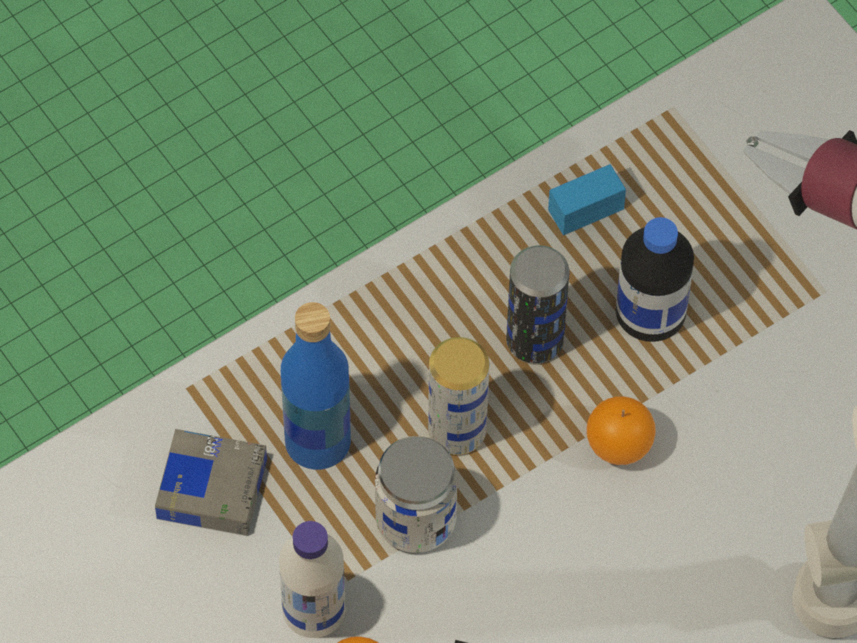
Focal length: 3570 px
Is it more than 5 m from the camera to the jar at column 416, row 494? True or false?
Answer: false
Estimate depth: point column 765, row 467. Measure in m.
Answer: around 3.24 m
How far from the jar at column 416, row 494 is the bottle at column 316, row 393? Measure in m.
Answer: around 0.12 m
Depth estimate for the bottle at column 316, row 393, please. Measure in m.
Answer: around 3.11 m
